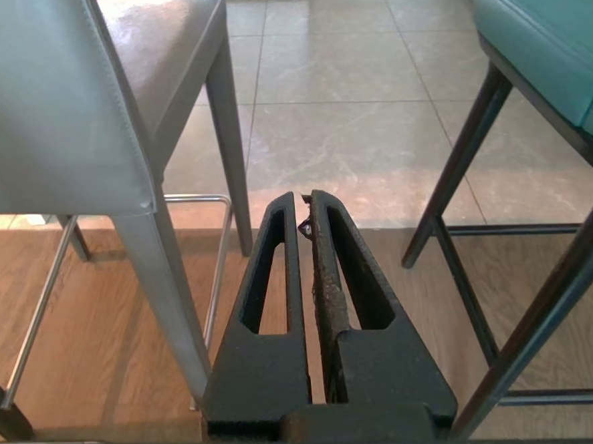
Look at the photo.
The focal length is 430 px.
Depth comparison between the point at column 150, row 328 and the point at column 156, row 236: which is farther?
the point at column 150, row 328
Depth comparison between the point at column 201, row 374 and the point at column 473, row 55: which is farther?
the point at column 473, row 55
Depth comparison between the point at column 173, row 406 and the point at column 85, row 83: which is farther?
the point at column 173, row 406
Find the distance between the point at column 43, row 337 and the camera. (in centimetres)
83.9 centimeters
